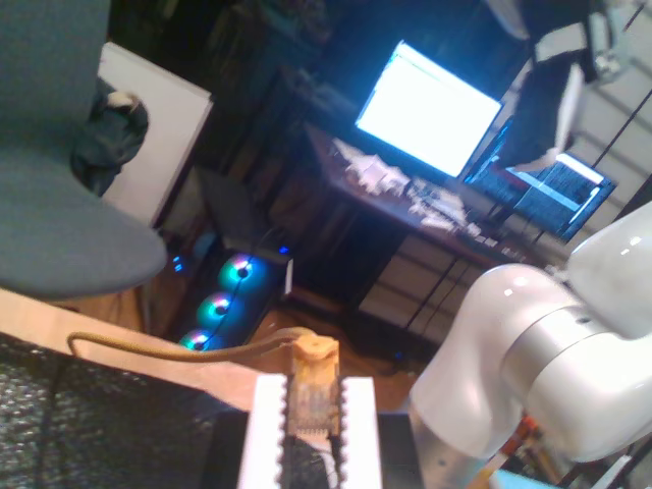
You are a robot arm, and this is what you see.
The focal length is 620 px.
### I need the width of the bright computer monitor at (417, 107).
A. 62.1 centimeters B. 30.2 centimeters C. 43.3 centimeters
B

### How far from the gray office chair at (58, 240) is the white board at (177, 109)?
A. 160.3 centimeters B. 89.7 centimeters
B

